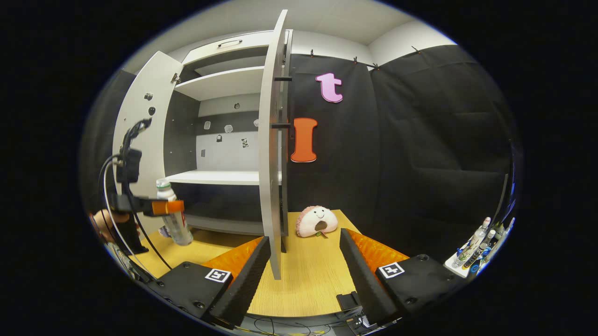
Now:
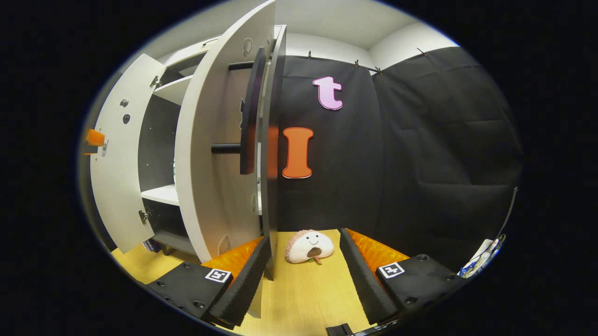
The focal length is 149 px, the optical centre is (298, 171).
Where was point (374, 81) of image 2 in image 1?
[372, 76]
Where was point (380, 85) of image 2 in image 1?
[377, 79]
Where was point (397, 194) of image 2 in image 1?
[393, 178]
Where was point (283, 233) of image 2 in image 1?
[292, 213]
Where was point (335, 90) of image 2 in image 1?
[336, 85]
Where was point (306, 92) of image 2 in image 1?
[309, 86]
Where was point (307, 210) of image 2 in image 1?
[313, 191]
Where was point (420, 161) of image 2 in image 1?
[413, 148]
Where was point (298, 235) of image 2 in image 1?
[307, 210]
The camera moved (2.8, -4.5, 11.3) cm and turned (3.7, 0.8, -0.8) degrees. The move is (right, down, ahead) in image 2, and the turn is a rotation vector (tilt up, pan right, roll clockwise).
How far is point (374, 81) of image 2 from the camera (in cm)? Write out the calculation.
In image 1: (372, 76)
Lens distortion: too large to triangulate
Estimated depth ≈ 83.6 cm
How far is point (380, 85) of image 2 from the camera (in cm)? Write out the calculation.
In image 1: (377, 79)
Lens distortion: too large to triangulate
Estimated depth ≈ 80.3 cm
